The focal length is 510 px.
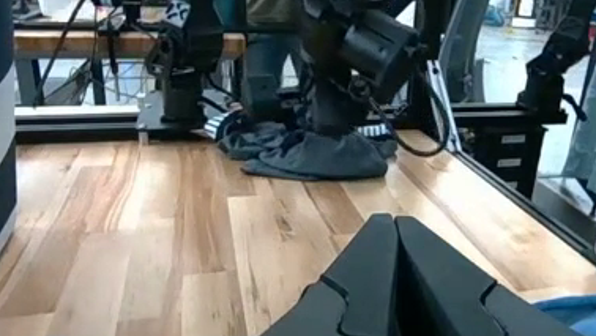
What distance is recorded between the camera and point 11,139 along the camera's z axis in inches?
19.15

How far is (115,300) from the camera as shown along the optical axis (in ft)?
1.406

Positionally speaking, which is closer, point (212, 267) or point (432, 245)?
point (432, 245)

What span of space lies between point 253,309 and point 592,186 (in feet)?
9.205

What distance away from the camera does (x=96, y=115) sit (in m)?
0.835

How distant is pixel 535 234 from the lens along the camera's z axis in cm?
53.0

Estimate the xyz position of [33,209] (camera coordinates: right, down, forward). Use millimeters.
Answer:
(-282, 44, 580)

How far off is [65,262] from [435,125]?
0.581 meters

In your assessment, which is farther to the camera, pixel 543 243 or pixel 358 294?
pixel 543 243

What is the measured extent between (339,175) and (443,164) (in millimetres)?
167

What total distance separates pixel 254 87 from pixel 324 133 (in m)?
0.104

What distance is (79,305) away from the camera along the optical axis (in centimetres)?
42.2

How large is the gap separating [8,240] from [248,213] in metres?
0.228

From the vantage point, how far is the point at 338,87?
613mm

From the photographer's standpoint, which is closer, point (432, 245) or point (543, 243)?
point (432, 245)

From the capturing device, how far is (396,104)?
0.891 metres

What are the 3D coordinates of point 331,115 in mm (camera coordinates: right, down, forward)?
(44, -65, 635)

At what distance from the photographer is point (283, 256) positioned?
49.3 cm

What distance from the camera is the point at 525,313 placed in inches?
2.50

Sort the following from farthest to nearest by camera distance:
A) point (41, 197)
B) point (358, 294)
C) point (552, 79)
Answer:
1. point (552, 79)
2. point (41, 197)
3. point (358, 294)

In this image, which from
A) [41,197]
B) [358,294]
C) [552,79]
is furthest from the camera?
[552,79]

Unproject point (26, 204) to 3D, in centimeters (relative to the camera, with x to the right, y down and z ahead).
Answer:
(-29.6, 4.0, 59.2)

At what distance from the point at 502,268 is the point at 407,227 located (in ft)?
1.370
